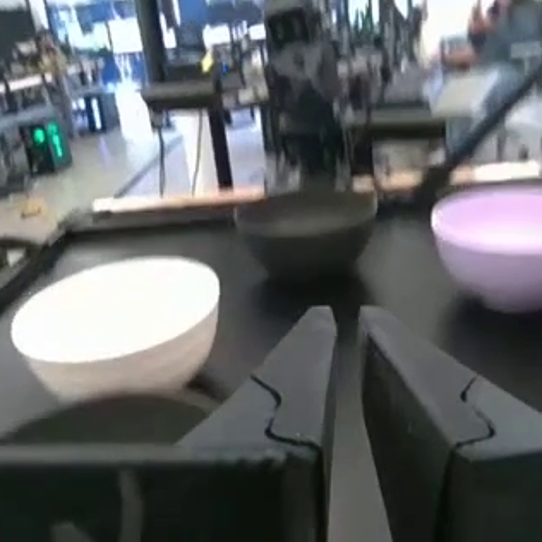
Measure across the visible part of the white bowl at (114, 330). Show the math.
Real size ~ 13.7 cm
Edge pixels: (12, 338), (216, 318)
Size in pixels = sqrt((216 - 12)**2 + (338 - 318)**2) = 205 px
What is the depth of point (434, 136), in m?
1.095
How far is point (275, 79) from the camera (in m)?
0.566
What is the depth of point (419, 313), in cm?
50.4
